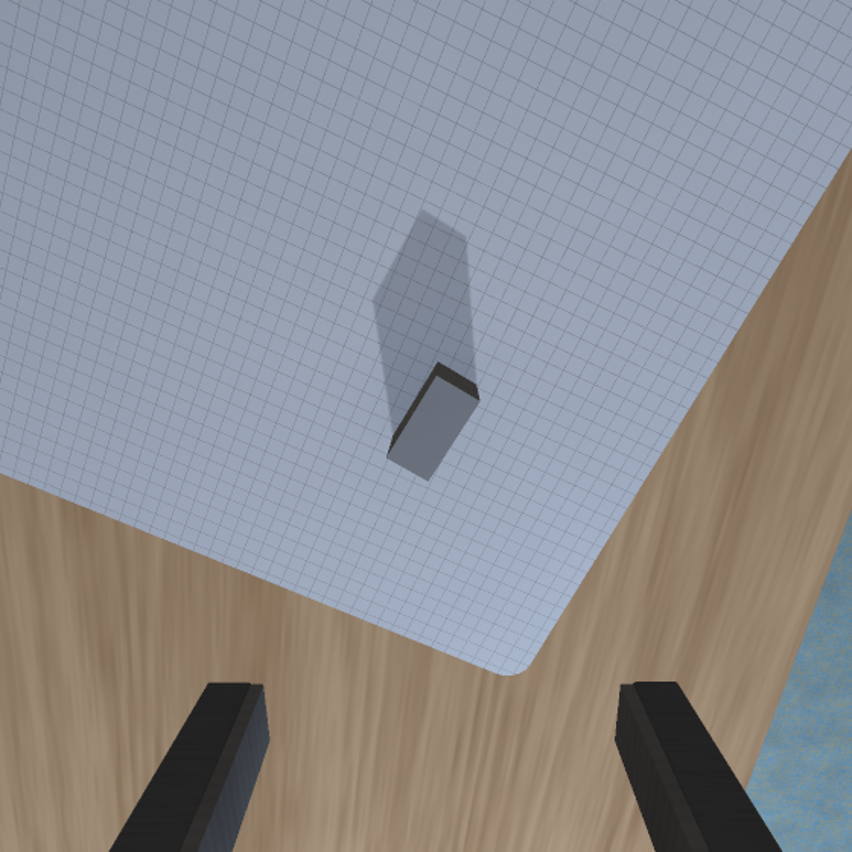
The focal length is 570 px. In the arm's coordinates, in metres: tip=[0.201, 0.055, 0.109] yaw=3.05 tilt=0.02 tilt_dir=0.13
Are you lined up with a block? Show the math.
Block: at (434, 422)
Spot straight below the gripper: (444, 436)
Error right in the image ≈ -0.005 m
Error up in the image ≈ 0.017 m
Image right, in the arm's axes = (cos(yaw), sin(yaw)) = (cos(3.05), sin(3.05)) = (-0.996, 0.091)
Image up, in the arm's axes = (-sin(yaw), cos(yaw)) = (-0.091, -0.996)
Move = error right * image right + error up * image up = -0.005 * (-0.996, 0.091) + 0.017 * (-0.091, -0.996) = (0.003, -0.017) m
Goal = tip + move = (0.201, 0.055) + (0.003, -0.017) = (0.204, 0.038) m
Length of the move = sqrt(0.003^2 + (-0.017)^2) = 0.017 m
Lined up (within 0.02 m)? 0.017 < 0.02, so yes
